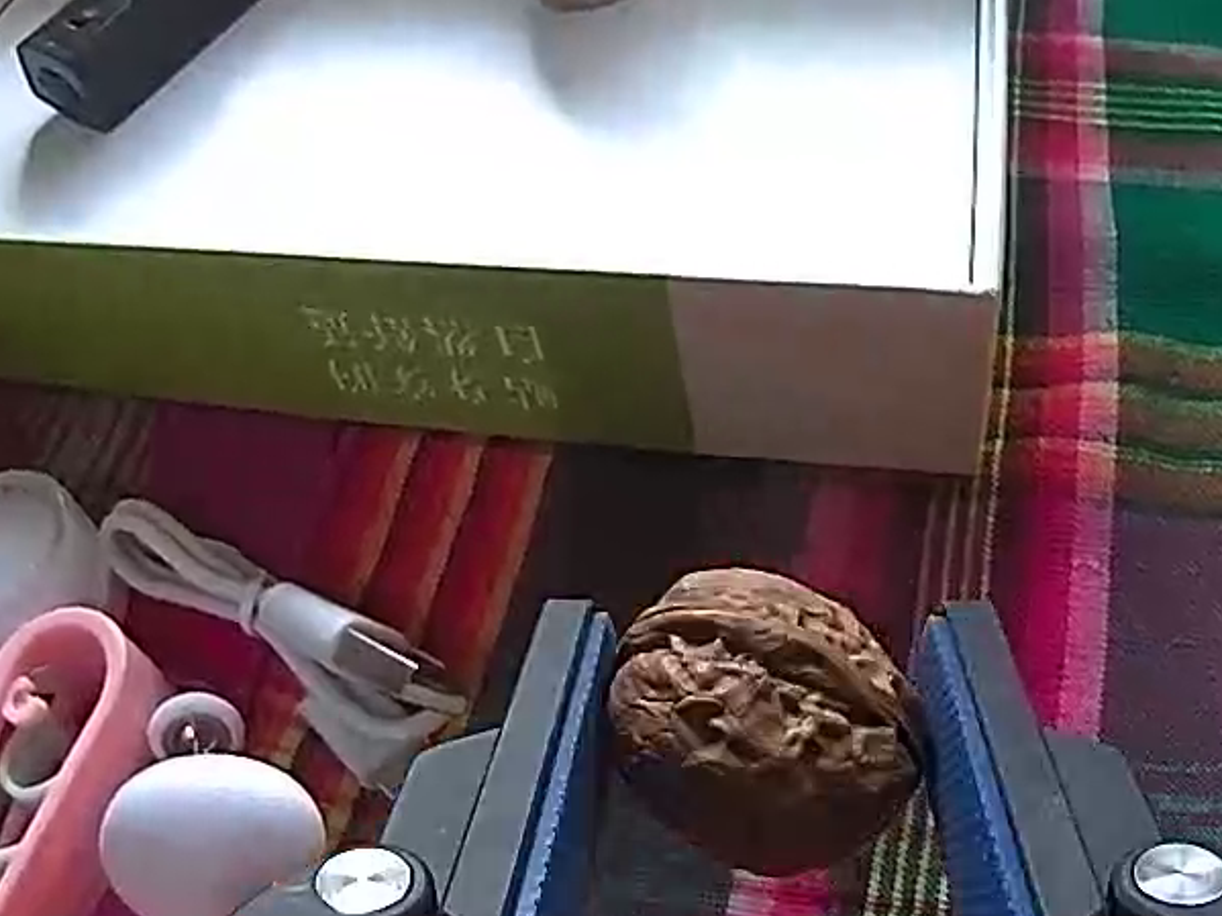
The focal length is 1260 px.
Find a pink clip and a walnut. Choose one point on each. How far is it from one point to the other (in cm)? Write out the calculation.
Pink clip: pixel (31, 774), depth ≈ 13.0 cm
Walnut: pixel (766, 717), depth ≈ 10.3 cm
Difference across the image ≈ 9.4 cm
Depth difference = 13.0 - 10.3 = 2.7 cm
Straight-line distance = √(difference across the image² + depth difference²) = √(9.4² + 2.7²) = 9.8 cm
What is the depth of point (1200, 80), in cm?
21.6
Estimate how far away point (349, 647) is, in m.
0.135
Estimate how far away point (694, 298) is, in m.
0.145
